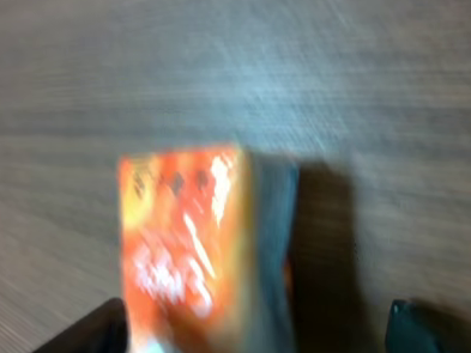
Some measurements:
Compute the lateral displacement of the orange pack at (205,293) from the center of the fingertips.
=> left by 0.5 inches
